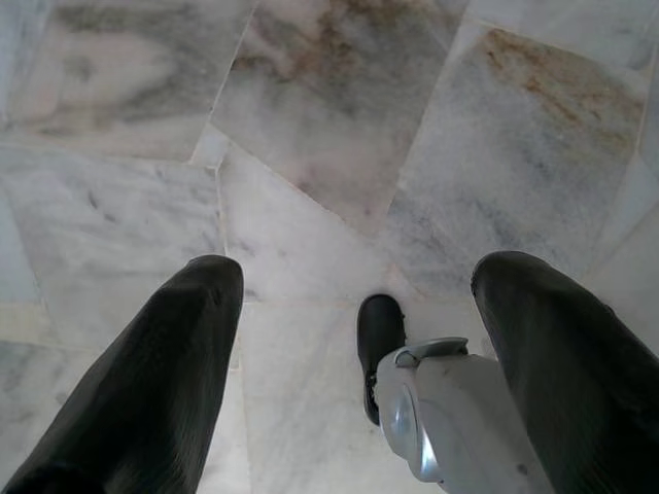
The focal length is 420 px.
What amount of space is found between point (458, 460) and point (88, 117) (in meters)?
0.719

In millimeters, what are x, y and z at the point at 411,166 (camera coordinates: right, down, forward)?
(120, -122, 642)

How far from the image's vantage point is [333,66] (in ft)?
2.119

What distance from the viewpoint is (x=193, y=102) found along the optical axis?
656mm

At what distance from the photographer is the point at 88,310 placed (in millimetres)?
662

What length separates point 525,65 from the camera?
638 mm

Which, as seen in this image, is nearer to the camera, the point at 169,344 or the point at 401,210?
the point at 169,344

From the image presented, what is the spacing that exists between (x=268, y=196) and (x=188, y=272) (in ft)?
1.878

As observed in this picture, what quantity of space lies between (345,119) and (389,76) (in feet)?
0.314

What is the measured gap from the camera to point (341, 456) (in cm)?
64.4

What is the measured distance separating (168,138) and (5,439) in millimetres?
553

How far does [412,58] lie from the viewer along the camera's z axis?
2.106 ft

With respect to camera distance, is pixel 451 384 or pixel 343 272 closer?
pixel 451 384

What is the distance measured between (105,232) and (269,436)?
0.417m

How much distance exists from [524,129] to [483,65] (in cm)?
11.8

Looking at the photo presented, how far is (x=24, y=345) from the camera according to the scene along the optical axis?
66.8cm

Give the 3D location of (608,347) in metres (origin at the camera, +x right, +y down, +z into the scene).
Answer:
(0.042, 0.016, 0.063)

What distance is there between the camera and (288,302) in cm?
64.9

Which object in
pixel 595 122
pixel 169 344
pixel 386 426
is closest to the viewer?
pixel 169 344

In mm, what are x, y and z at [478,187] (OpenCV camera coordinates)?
(223, -89, 640)

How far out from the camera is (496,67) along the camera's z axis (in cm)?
63.9

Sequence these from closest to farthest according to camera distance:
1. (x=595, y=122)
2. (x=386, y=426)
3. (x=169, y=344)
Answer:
(x=169, y=344) → (x=386, y=426) → (x=595, y=122)
